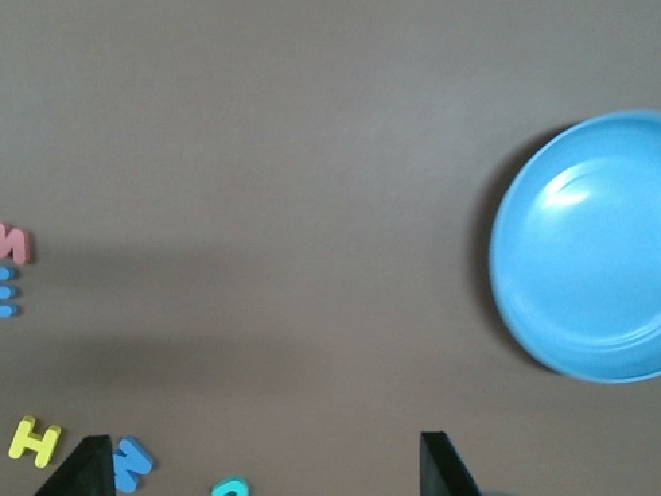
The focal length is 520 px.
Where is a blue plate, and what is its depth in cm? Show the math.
Location: (611, 237)
Opposite edges: (609, 115), (609, 382)
Size in the image = 382 - 115 = 267 px
Actual size ~ 19.5 cm
Distance = focal length * actual size / size in the image = 520 * 19.5 / 267 = 38.0 cm
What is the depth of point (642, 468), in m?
0.417
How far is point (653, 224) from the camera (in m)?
0.388
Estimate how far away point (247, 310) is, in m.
0.391
